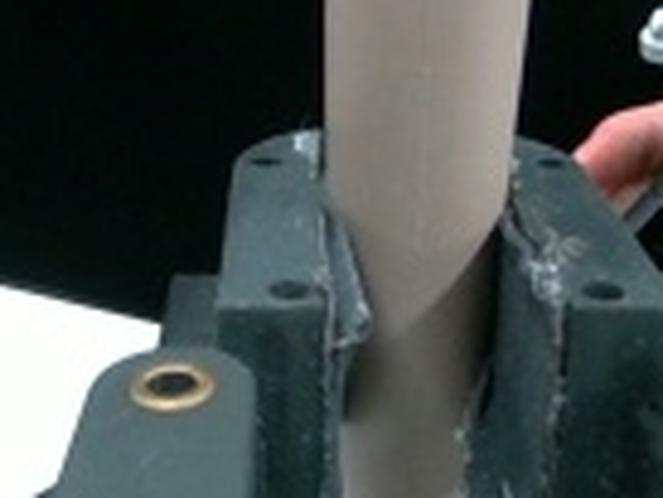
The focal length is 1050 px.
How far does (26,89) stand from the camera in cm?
124.3

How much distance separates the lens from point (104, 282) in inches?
53.39

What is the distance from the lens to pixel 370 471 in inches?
4.63

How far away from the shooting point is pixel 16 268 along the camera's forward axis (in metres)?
1.372

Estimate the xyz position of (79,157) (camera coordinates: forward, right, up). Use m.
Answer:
(1.274, -0.308, 0.114)

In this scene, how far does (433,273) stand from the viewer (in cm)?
9.8

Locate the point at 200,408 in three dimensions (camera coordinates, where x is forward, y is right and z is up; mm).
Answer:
(70, -9, -10)

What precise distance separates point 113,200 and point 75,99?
13.7 centimetres

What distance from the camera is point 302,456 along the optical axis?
8.5 centimetres

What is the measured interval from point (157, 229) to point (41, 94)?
0.712 ft

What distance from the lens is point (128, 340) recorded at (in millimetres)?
567

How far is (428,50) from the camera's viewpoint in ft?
0.284

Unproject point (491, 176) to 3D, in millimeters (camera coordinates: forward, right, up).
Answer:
(95, 14, 7)

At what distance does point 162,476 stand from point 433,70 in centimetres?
4.1

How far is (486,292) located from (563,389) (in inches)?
0.91

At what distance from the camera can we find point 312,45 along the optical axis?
1169 mm
